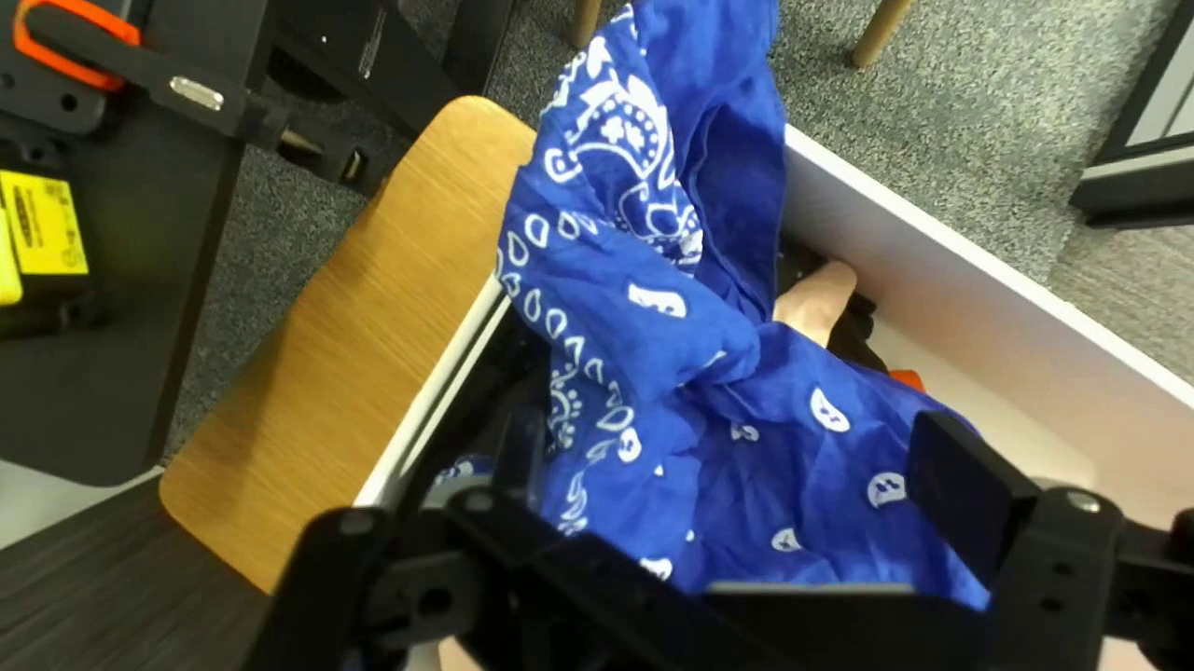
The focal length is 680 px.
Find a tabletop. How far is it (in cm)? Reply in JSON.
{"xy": [364, 345], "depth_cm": 39.5}
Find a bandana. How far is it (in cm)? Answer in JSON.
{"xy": [746, 401], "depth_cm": 25.6}
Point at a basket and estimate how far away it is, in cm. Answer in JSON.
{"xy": [943, 289], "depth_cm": 29.0}
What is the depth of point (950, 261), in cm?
25.5
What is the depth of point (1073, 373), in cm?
29.6
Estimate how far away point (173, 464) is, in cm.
40.2
